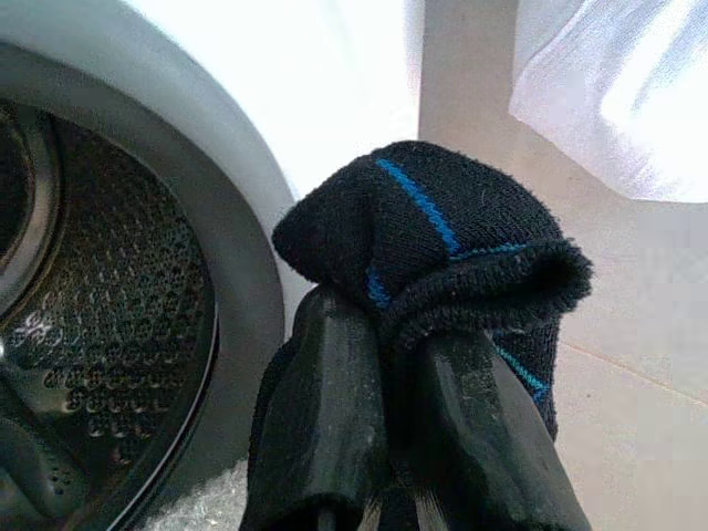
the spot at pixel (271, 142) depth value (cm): 19.1
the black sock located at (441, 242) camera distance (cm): 6.8
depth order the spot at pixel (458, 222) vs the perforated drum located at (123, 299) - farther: perforated drum located at (123, 299)
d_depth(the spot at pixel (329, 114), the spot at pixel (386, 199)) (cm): 13.2
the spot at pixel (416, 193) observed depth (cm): 7.0
